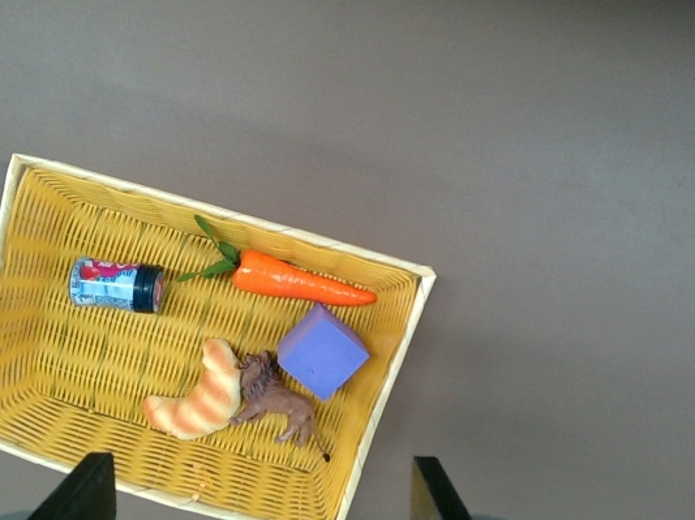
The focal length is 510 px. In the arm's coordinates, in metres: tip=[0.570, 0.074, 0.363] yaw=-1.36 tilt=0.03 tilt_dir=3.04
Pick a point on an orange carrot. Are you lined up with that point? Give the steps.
Orange carrot: pixel (262, 274)
Going straight down, the gripper lands at: (291, 294)
Offset right in the image: about -0.026 m
Offset up in the image: about 0.021 m
Image right, in the arm's axes = (cos(yaw), sin(yaw)) = (cos(-1.36), sin(-1.36)) = (0.209, -0.978)
Image up, in the arm's axes = (-sin(yaw), cos(yaw)) = (0.978, 0.209)
Move = offset right * image right + offset up * image up = -0.026 * (0.209, -0.978) + 0.021 * (0.978, 0.209) = (0.015, 0.030) m
Target = tip + move = (0.570, 0.074) + (0.015, 0.030) = (0.585, 0.104) m
Length of the move = sqrt(0.015^2 + 0.030^2) = 0.034 m
Lined up (within 0.02 m)? 0.034 >= 0.02, so no
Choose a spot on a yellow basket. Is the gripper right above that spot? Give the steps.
Yellow basket: pixel (61, 378)
Going straight down, the gripper lands at: (291, 294)
Offset right in the image: about -0.244 m
Offset up in the image: about -0.091 m
Image right, in the arm's axes = (cos(yaw), sin(yaw)) = (cos(-1.36), sin(-1.36)) = (0.209, -0.978)
Image up, in the arm's axes = (-sin(yaw), cos(yaw)) = (0.978, 0.209)
Move = offset right * image right + offset up * image up = -0.244 * (0.209, -0.978) + (-0.091) * (0.978, 0.209) = (-0.140, 0.220) m
Target = tip + move = (0.570, 0.074) + (-0.140, 0.220) = (0.430, 0.294) m
Length of the move = sqrt((-0.140)^2 + 0.220^2) = 0.261 m
Lined up (within 0.02 m)? 0.261 >= 0.02, so no
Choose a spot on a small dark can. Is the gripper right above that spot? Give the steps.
Small dark can: pixel (106, 284)
Going straight down, the gripper lands at: (291, 294)
Offset right in the image: about -0.169 m
Offset up in the image: about 0.016 m
Image right, in the arm's axes = (cos(yaw), sin(yaw)) = (cos(-1.36), sin(-1.36)) = (0.209, -0.978)
Image up, in the arm's axes = (-sin(yaw), cos(yaw)) = (0.978, 0.209)
Move = offset right * image right + offset up * image up = -0.169 * (0.209, -0.978) + 0.016 * (0.978, 0.209) = (-0.020, 0.169) m
Target = tip + move = (0.570, 0.074) + (-0.020, 0.169) = (0.550, 0.243) m
Length of the move = sqrt((-0.020)^2 + 0.169^2) = 0.170 m
Lined up (within 0.02 m)? 0.170 >= 0.02, so no
